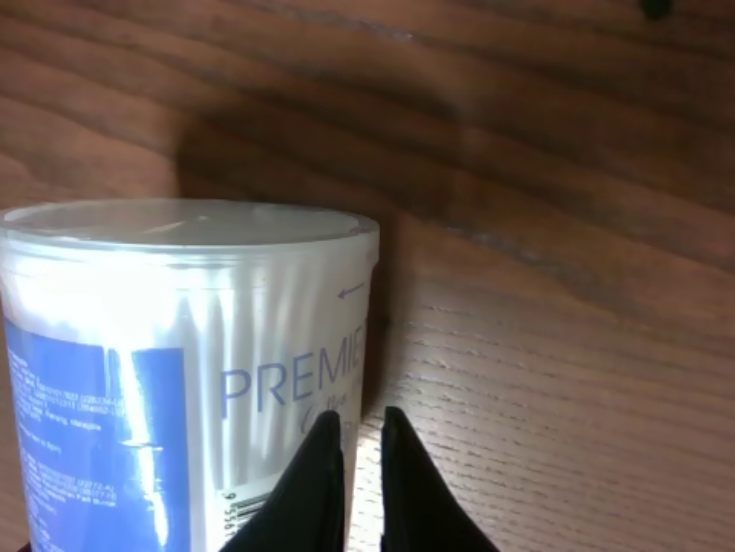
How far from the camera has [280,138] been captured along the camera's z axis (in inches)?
5.72

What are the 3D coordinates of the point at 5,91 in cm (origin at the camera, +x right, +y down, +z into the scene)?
(-11.9, -6.1, 15.9)

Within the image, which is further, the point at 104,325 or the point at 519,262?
the point at 519,262

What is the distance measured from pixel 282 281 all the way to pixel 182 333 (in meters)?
0.019

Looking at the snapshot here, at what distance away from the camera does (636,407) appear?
14.1 centimetres

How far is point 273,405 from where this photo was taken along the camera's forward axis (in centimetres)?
9.0

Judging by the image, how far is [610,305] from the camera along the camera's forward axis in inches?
5.40

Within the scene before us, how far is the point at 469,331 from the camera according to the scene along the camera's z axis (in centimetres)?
14.5

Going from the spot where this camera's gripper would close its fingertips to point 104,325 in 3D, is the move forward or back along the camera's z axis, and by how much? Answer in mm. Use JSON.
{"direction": "back", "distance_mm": 17}

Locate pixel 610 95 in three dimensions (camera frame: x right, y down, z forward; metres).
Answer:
(0.062, -0.046, 0.128)

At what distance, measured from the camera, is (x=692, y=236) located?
5.14 inches

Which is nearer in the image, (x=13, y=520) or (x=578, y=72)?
(x=578, y=72)

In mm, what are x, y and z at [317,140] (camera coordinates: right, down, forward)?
(-15, -39, 144)

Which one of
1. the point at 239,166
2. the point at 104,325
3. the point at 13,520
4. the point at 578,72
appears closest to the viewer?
the point at 104,325

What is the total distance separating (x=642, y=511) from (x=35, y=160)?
0.718 ft

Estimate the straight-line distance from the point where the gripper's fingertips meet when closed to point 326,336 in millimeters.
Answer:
23

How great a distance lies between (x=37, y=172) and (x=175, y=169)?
5.1 centimetres

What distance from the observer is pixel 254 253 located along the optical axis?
0.084 metres

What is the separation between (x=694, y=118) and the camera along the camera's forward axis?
126 mm

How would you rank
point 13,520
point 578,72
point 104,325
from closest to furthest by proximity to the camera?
point 104,325 → point 578,72 → point 13,520

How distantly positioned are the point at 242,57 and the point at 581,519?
0.169m

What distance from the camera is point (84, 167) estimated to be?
158 millimetres

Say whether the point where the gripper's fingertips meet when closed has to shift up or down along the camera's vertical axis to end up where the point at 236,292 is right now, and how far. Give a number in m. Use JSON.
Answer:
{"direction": "up", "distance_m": 0.032}

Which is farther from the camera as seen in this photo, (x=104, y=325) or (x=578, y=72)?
(x=578, y=72)

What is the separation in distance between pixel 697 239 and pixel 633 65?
48 millimetres

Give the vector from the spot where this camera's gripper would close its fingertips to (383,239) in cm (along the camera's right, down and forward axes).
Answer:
(0.7, -4.5, 5.0)

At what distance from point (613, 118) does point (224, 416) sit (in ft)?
0.387
